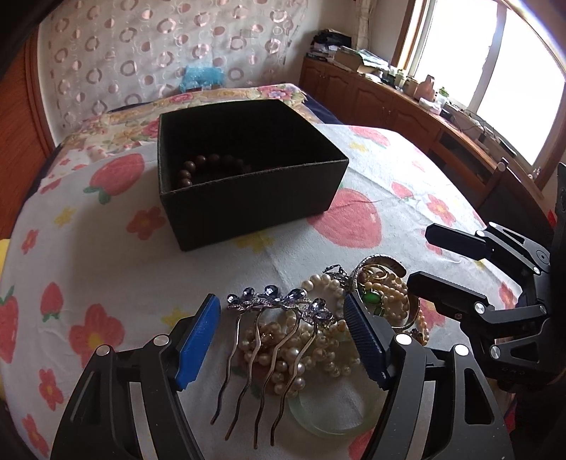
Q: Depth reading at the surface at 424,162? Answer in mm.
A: about 309 millimetres
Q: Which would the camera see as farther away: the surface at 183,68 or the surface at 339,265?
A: the surface at 183,68
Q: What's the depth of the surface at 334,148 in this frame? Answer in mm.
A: about 152 millimetres
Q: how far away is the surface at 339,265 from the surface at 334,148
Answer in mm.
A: about 89 millimetres
